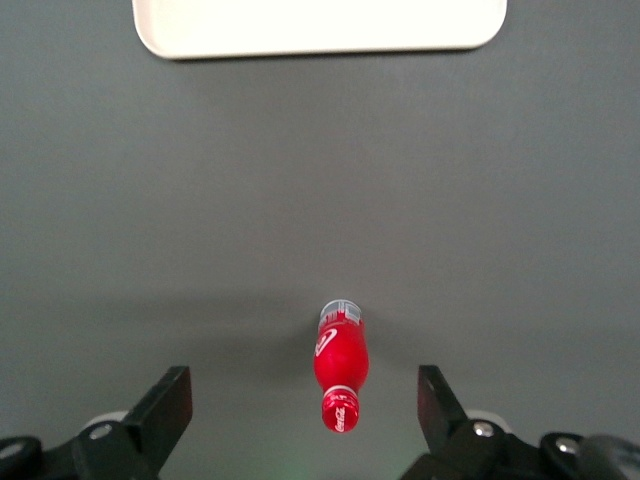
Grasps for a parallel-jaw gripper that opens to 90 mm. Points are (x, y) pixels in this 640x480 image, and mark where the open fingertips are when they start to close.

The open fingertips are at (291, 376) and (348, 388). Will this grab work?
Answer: No

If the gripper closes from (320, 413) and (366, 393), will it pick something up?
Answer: Yes

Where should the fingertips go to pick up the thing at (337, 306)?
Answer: [[313, 386], [369, 398]]

